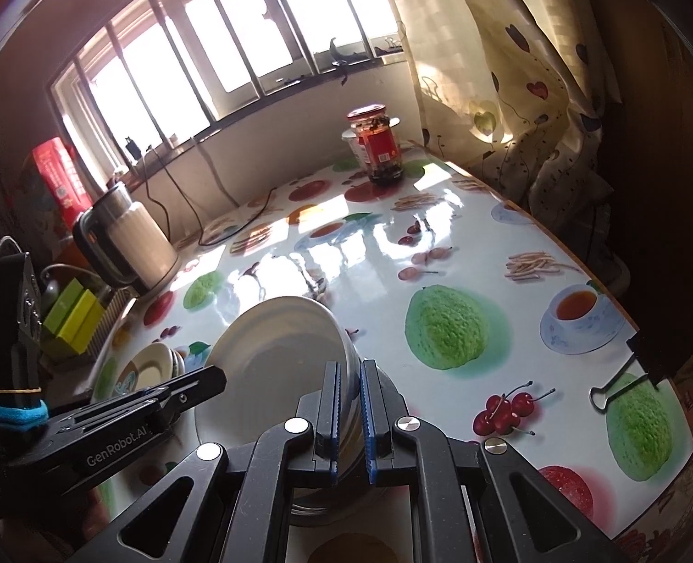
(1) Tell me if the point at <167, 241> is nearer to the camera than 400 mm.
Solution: Nope.
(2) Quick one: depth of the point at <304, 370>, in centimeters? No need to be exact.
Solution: About 15 cm from the camera.
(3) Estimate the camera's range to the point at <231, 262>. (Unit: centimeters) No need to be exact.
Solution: It's roughly 45 cm from the lens.
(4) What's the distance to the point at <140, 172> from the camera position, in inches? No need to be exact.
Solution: I'd estimate 23 in.
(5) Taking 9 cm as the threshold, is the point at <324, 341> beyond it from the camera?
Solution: Yep.
